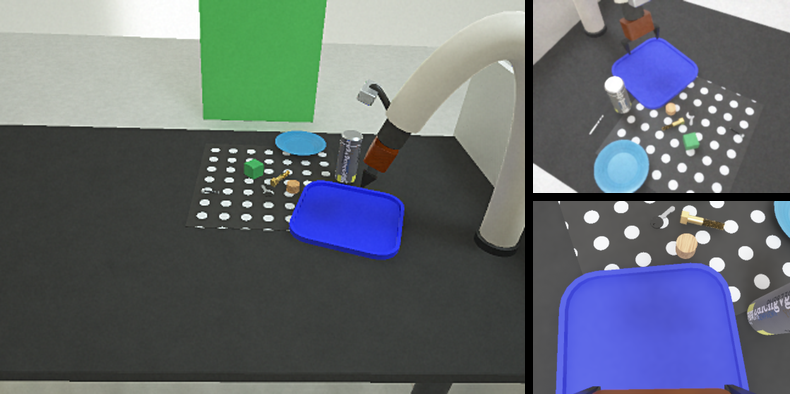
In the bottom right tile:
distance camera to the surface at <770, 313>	23 centimetres
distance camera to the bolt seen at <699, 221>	31 centimetres
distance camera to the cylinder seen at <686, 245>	30 centimetres
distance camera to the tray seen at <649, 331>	29 centimetres
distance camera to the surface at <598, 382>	27 centimetres
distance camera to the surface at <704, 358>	28 centimetres
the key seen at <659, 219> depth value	33 centimetres
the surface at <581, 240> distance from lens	32 centimetres
